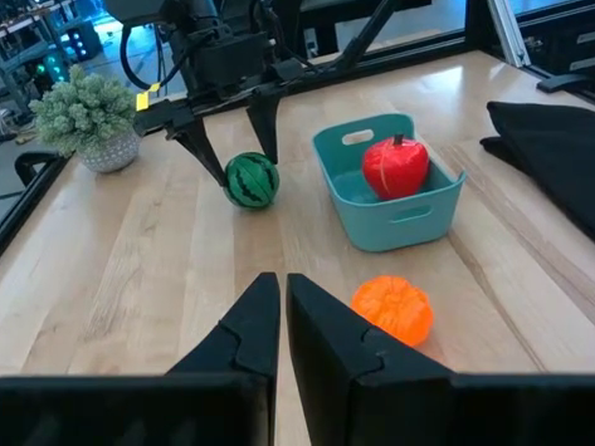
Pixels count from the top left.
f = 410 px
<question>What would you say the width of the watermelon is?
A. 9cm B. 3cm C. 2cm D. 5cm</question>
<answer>D. 5cm</answer>
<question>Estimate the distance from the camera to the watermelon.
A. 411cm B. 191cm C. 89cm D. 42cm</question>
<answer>D. 42cm</answer>
